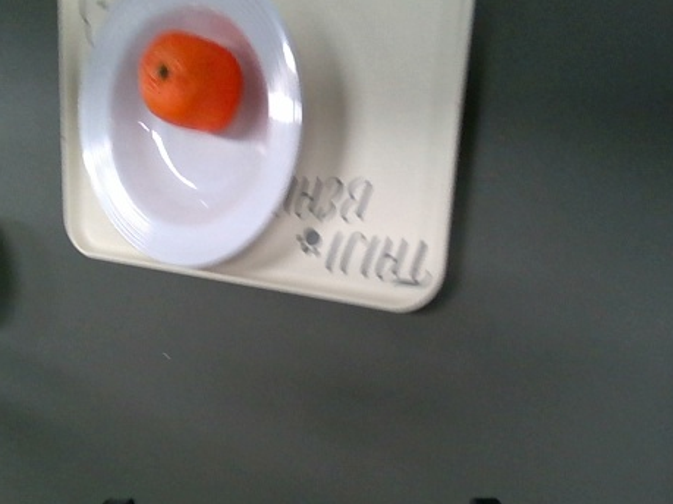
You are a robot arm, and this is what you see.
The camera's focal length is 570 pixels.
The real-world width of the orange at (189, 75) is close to 7.3 cm.
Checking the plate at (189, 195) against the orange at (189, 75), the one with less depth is the orange.
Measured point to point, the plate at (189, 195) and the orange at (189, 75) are 11.1 cm apart.
